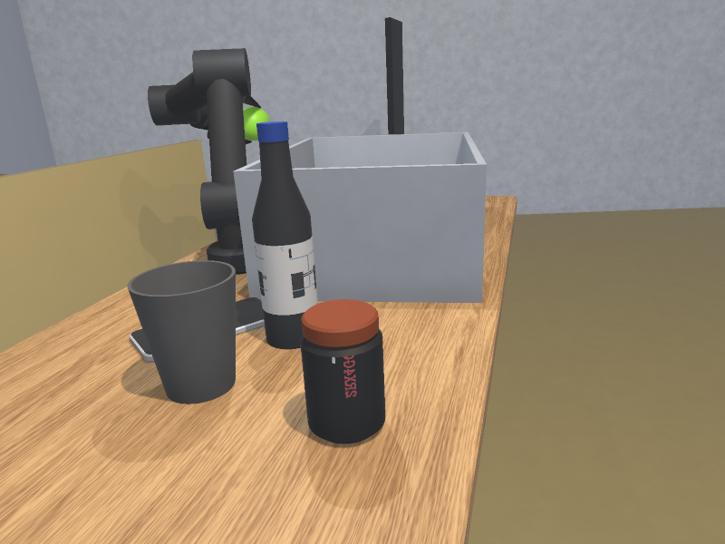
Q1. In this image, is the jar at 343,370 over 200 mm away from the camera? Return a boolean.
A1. true

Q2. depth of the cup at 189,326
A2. 437 mm

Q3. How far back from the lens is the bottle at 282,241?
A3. 520 mm

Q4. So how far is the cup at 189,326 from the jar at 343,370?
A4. 144 mm

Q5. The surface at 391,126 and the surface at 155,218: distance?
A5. 1617 mm

